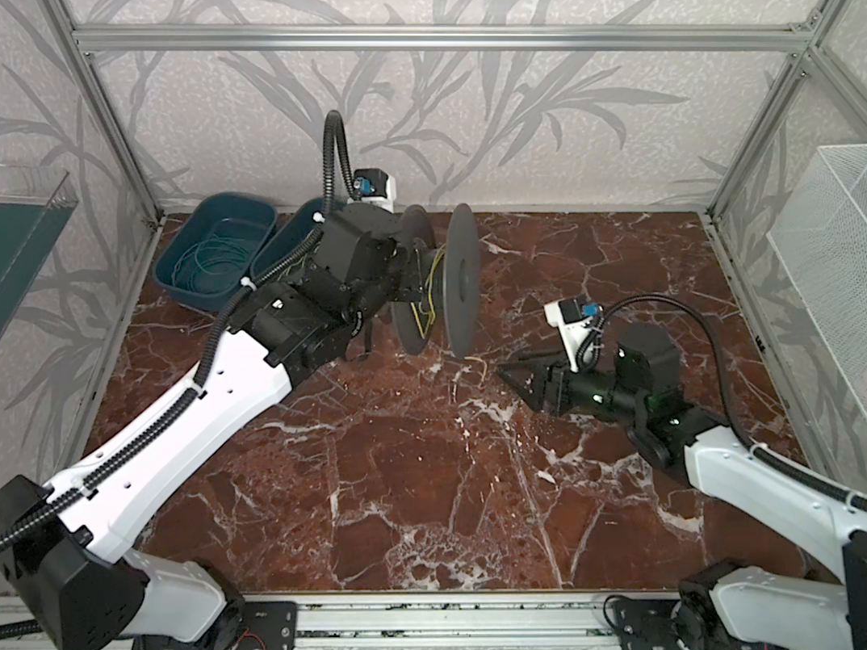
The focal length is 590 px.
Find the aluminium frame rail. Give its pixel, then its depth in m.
(808, 40), 0.962 m
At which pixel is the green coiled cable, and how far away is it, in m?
(211, 263), 1.147 m
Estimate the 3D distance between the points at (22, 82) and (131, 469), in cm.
71.8
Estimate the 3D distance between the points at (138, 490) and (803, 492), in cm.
53.2
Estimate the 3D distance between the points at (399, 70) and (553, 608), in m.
0.855
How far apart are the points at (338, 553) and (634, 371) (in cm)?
47.0
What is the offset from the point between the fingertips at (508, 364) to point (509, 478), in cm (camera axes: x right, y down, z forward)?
1.2, 17.9, 5.6
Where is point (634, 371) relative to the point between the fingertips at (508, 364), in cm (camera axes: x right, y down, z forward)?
11.8, -2.0, -15.6
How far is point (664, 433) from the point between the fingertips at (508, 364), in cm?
24.0
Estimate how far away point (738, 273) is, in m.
1.195
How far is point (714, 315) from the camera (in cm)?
107.7
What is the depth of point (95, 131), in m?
1.071
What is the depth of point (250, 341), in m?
0.489
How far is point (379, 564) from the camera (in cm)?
81.2
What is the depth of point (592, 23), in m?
0.978
